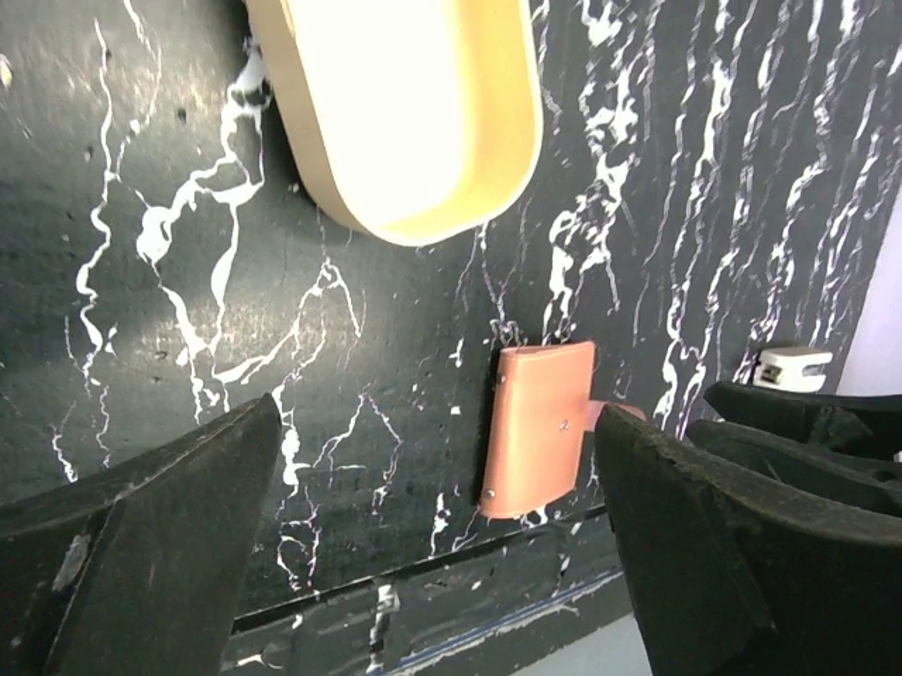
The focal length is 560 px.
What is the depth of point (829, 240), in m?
0.542
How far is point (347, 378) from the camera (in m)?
0.269
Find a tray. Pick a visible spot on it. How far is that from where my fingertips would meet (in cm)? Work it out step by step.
Where the fingertips would meet: pixel (434, 412), depth ≈ 14.9 cm
Tray: pixel (409, 211), depth ≈ 24.7 cm
Forward = object depth - fingertip depth = 24.7 - 14.9 = 9.8 cm
Right of the fingertips ≈ -1.2 cm
Down from the fingertips ≈ -7.7 cm
Total distance = sqrt(forward^2 + right^2 + down^2) = sqrt(9.8^2 + (-1.2)^2 + (-7.7)^2) = 12.5 cm
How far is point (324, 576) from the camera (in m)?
0.294
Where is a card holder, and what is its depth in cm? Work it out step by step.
Position in the image: (543, 430)
Edge pixels: (535, 510), (557, 346)
Size in the image = sqrt((557 - 535)^2 + (510 - 346)^2) = 165 px
Actual size ≈ 10.5 cm
Depth = focal length * actual size / size in the image = 560 * 10.5 / 165 = 35.6 cm
